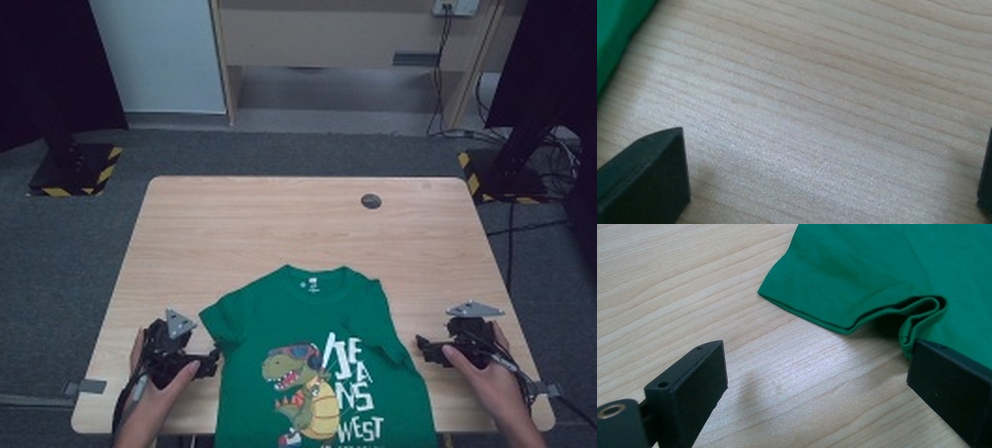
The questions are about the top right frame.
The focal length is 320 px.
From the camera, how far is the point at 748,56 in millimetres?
120

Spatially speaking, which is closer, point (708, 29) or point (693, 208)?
point (693, 208)

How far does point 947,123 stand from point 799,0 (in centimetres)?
7.4

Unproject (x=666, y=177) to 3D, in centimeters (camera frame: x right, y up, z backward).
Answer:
(-3.0, -1.5, -7.5)

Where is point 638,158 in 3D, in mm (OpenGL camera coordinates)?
(-34, -10, -70)

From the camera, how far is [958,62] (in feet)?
0.377

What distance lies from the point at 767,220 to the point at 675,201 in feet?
0.094

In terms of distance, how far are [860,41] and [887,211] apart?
0.062m

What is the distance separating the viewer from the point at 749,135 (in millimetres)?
106

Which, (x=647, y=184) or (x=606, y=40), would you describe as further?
(x=606, y=40)

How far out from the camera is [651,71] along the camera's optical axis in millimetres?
119

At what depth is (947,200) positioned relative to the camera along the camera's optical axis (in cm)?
9.5

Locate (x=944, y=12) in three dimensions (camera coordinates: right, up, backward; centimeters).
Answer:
(6.0, 4.0, -12.5)

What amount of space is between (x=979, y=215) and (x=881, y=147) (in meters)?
0.035

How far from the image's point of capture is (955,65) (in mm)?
114

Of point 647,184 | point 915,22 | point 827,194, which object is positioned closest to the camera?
point 647,184

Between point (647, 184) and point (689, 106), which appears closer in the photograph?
point (647, 184)

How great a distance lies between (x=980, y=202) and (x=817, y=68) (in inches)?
2.70

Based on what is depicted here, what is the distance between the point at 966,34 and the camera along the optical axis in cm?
12.0

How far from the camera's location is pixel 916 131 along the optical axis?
0.104 meters

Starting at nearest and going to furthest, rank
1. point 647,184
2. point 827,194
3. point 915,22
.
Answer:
1. point 647,184
2. point 827,194
3. point 915,22

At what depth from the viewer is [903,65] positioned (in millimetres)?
115

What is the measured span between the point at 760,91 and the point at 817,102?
0.067 feet
